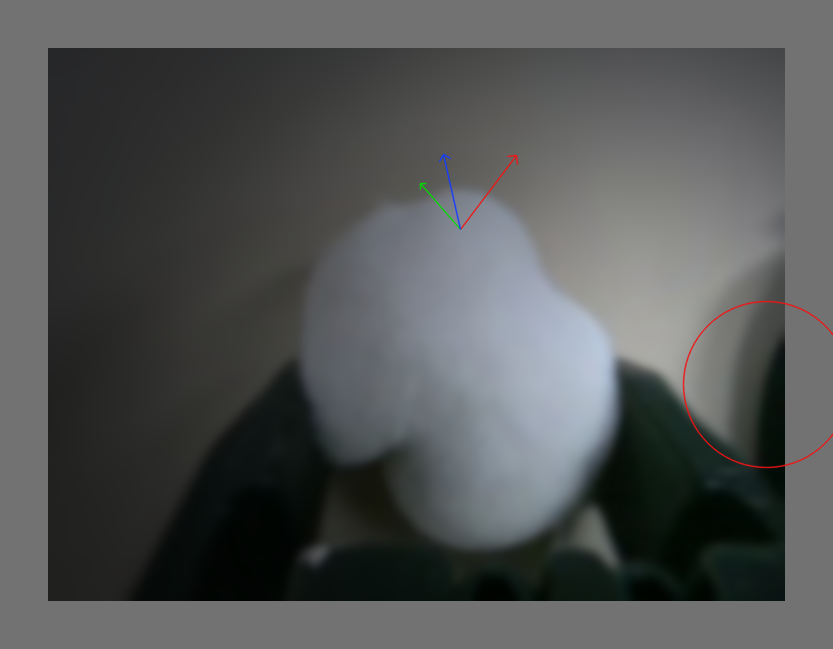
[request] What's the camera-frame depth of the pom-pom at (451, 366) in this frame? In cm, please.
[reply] 6.7 cm
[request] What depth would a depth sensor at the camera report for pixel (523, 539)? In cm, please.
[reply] 7.5 cm
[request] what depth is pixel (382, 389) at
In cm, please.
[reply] 7.0 cm
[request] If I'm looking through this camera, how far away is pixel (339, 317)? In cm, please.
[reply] 7.1 cm
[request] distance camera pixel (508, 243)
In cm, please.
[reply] 7.9 cm
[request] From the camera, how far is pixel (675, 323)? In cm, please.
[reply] 11.4 cm
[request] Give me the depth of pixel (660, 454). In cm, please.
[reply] 6.6 cm
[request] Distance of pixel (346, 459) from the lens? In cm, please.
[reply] 7.4 cm
